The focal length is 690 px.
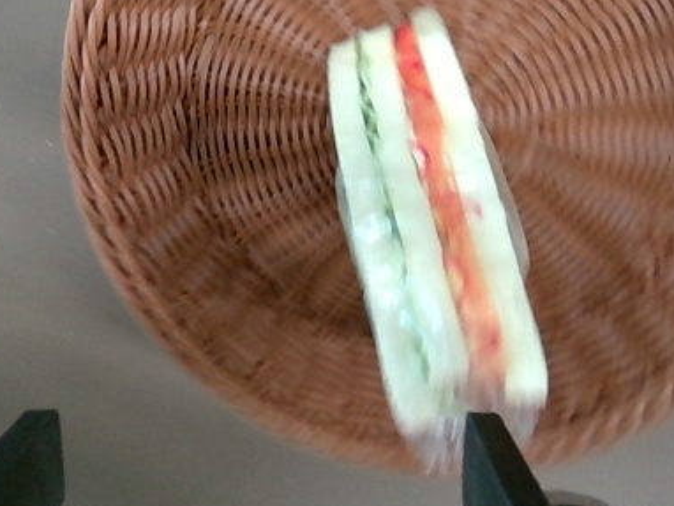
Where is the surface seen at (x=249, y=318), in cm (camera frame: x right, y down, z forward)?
(-3.9, 2.9, 30.9)

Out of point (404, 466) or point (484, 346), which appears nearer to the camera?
point (484, 346)

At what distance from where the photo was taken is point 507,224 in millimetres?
226

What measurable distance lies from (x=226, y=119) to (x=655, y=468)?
273 millimetres

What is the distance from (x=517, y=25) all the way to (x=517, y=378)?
0.149m

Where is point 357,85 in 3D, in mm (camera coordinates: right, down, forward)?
(7, -63, 252)

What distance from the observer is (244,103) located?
0.951ft

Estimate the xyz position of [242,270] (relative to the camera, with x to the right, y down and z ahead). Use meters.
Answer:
(-0.043, 0.008, 0.312)

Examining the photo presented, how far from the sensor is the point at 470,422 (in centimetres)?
14.4

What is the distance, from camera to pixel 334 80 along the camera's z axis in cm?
25.7

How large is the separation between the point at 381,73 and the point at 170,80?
0.298 ft

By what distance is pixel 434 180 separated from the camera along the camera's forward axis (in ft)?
0.748

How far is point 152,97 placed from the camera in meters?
0.275

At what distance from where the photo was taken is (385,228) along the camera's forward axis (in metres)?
0.226

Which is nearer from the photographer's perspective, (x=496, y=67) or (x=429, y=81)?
(x=429, y=81)

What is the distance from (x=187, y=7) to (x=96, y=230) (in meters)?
0.097

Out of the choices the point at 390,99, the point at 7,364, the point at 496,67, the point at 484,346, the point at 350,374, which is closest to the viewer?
the point at 484,346

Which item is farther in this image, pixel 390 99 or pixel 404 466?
pixel 404 466

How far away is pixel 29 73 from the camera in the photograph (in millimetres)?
299

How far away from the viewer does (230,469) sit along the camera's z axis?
0.367 m

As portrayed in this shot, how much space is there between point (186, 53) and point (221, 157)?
0.047m

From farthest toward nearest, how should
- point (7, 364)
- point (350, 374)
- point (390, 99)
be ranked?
point (7, 364)
point (350, 374)
point (390, 99)

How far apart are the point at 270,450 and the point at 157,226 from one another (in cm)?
14.2
